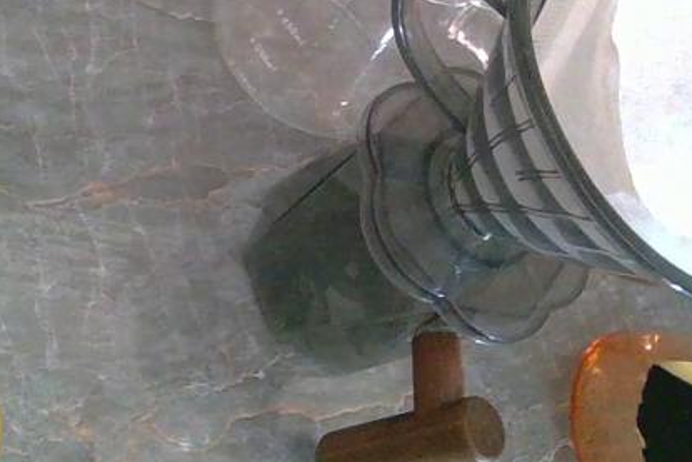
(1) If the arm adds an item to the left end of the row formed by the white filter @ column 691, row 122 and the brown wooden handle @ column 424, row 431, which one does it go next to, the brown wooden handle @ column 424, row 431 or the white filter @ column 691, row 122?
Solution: The brown wooden handle.
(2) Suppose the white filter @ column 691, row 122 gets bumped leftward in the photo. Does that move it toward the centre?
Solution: Yes.
